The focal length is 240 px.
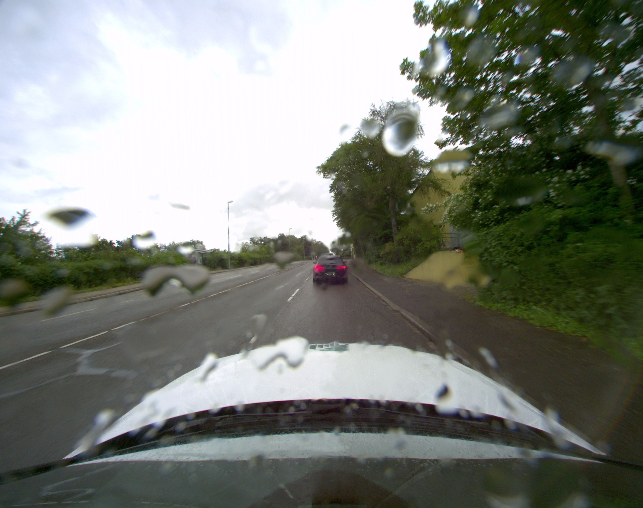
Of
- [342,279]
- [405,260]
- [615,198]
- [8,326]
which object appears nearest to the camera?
[615,198]

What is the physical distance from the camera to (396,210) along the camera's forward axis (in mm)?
21476

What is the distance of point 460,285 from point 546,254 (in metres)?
5.81

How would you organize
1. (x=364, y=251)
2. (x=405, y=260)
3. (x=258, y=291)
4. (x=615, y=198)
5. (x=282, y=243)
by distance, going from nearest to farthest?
(x=615, y=198) < (x=258, y=291) < (x=405, y=260) < (x=364, y=251) < (x=282, y=243)

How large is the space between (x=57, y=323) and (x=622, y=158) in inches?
542

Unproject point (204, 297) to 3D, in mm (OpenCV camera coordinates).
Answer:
(-4649, 1709, 9198)

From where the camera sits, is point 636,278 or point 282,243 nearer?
point 636,278

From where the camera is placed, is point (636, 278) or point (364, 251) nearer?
point (636, 278)

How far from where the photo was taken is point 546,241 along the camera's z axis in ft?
15.6

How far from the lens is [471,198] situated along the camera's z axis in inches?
271

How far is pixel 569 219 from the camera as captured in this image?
14.8ft

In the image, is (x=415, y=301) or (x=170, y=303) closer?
(x=415, y=301)

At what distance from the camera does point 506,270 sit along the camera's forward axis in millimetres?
5097

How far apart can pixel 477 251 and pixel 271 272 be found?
747 inches

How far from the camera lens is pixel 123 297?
11.4m

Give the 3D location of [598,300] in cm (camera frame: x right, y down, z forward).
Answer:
(394, 68, 348)

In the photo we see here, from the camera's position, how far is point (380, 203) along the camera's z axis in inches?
768

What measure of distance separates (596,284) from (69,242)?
8848cm

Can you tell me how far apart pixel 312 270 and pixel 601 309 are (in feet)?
31.6

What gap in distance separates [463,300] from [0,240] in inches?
905

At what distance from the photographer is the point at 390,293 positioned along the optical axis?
29.2 feet

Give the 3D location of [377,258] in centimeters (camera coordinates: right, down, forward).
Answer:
(429, 50, 2012)

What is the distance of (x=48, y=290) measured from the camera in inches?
488
